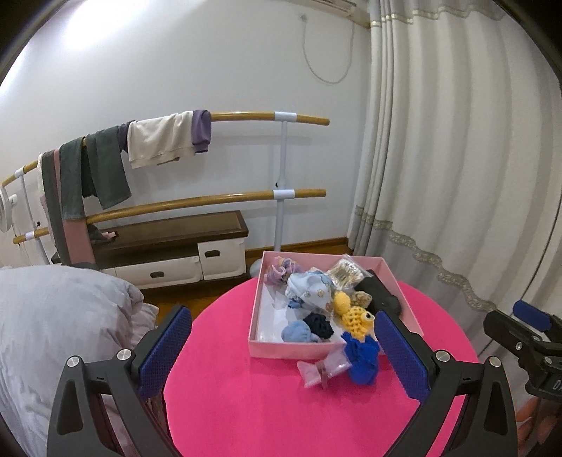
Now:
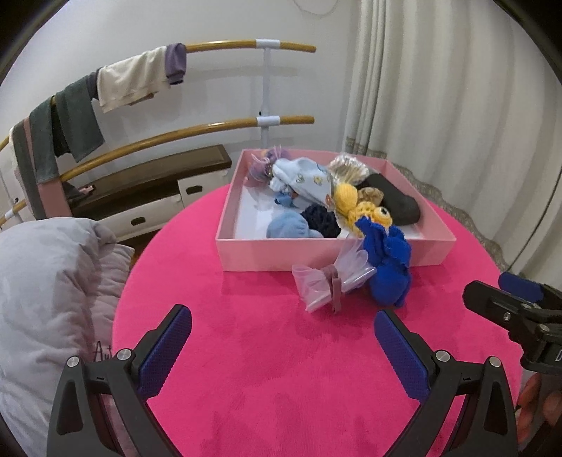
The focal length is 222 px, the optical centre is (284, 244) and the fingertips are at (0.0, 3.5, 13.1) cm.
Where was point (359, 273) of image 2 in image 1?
[340, 366]
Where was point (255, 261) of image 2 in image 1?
[273, 353]
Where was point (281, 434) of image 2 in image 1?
out of view
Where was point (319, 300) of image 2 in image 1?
[313, 381]
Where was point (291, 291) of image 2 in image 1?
[295, 373]
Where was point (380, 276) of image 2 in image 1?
[354, 368]
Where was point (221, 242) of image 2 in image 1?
[250, 342]
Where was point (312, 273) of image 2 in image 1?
[309, 366]
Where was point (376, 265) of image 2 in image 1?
[352, 361]
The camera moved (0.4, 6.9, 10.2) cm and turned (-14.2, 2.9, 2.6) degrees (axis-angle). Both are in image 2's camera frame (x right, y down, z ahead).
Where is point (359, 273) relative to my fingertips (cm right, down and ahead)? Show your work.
Same point in image 1: (340, 366)
Lens distortion: too large to triangulate
Estimated depth ≈ 22.5 cm
Right of the camera ≈ 7.9 cm
Down from the camera ≈ 3.0 cm
Offset = (right, down, depth) - fingertips = (7.9, 3.0, 22.5) - (0.0, 3.5, 13.1) = (7.9, -0.5, 9.4) cm
Between the fingers? no
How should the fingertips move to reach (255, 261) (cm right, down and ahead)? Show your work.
Same point in image 1: (273, 353)
Lens distortion: too large to triangulate
Estimated depth ≈ 26.9 cm
Right of the camera = (x - centre x) · depth / focal length = (255 - 284) · 26.9 / 222 = -3.5 cm
Down from the camera = (y - centre y) · depth / focal length = (261 - 244) · 26.9 / 222 = 2.1 cm
Offset = (right, down, depth) - fingertips = (-3.5, 2.1, 26.9) - (0.0, 3.5, 13.1) = (-3.5, -1.4, 13.8) cm
Between the fingers? no
